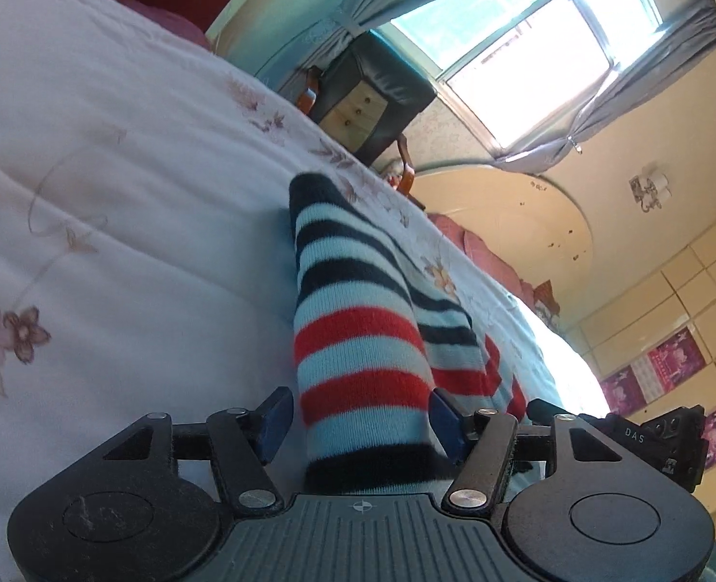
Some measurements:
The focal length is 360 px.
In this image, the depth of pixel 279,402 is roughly 12.0 centimeters.
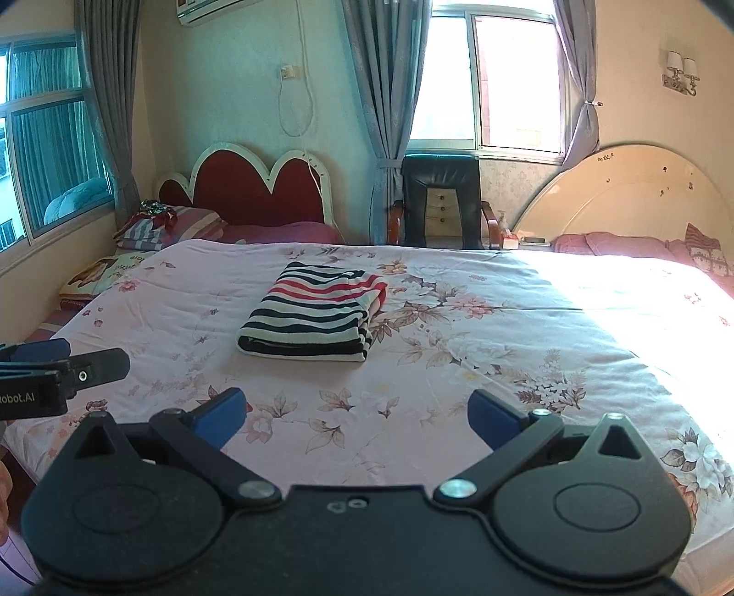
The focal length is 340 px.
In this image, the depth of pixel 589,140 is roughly 143.1 centimeters.
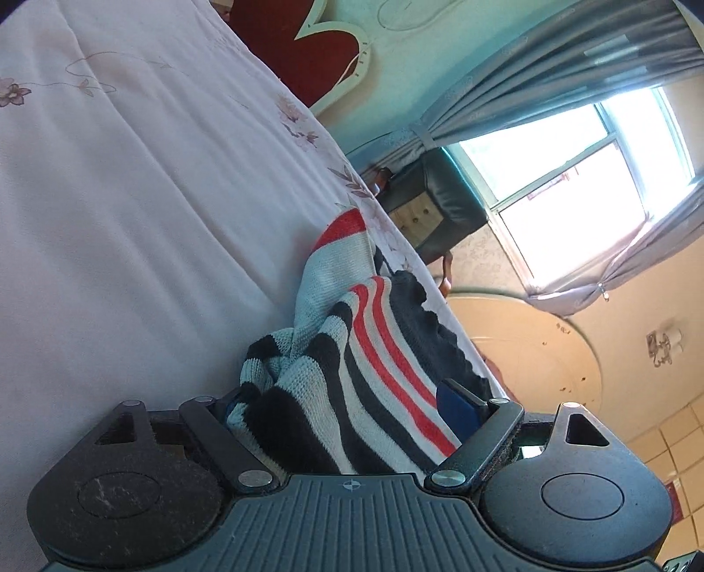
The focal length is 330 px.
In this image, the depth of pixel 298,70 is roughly 124.6 centimeters.
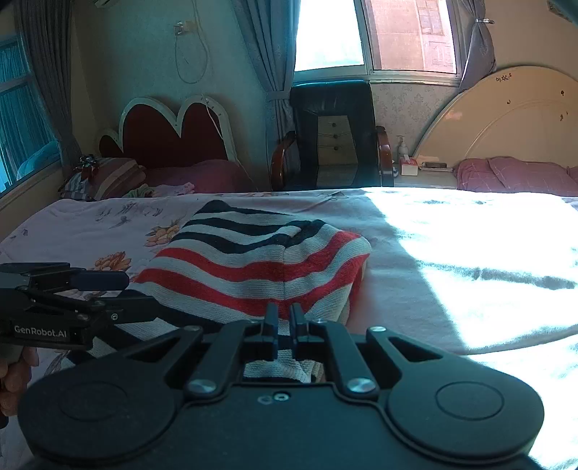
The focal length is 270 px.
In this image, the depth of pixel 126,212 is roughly 51.7 centimeters.
